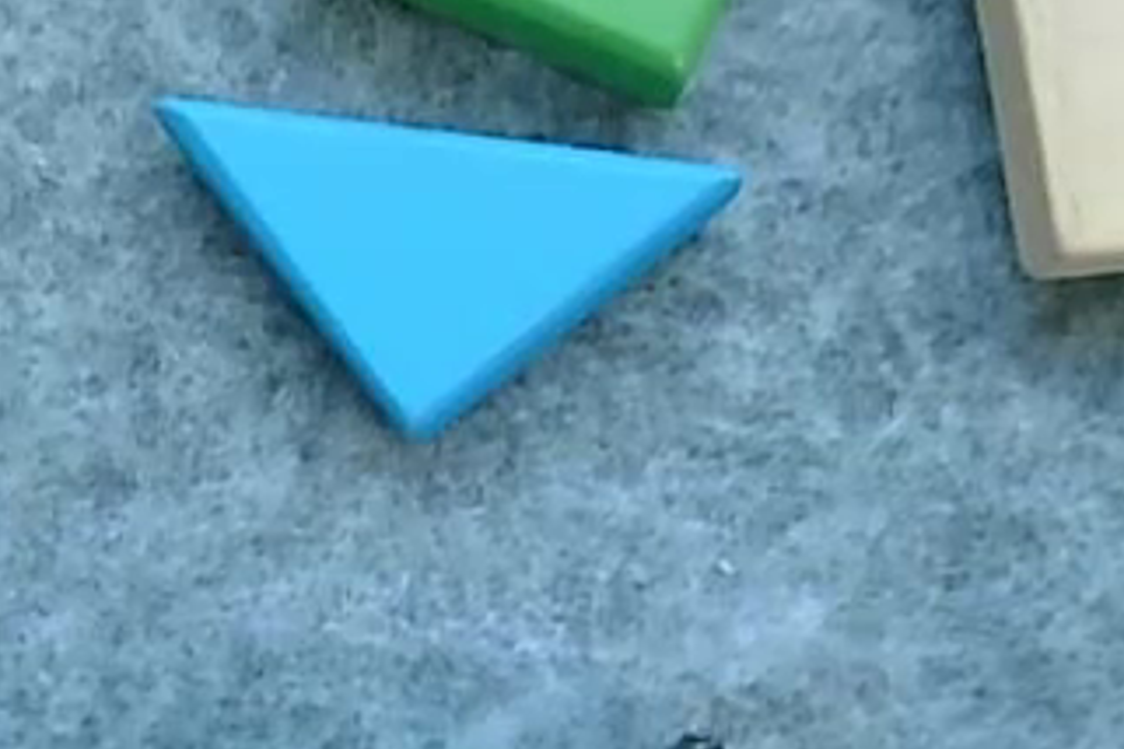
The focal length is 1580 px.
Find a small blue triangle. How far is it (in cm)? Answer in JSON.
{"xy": [439, 253], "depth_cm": 12.2}
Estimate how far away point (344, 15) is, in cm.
13.1
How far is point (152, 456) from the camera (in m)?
0.13
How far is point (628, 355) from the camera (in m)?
0.13
